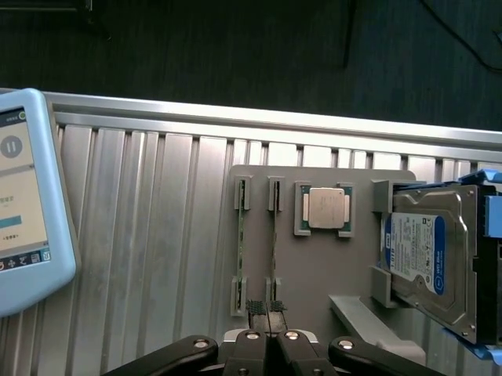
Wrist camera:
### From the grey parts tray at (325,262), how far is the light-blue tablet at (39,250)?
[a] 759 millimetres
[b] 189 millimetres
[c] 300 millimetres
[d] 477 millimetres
c

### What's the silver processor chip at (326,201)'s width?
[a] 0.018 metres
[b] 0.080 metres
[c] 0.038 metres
c

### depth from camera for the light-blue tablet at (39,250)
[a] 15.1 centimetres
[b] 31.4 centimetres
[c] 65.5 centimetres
b

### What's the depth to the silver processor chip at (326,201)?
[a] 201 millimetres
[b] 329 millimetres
b

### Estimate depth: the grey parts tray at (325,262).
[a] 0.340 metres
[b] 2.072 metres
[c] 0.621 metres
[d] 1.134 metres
a

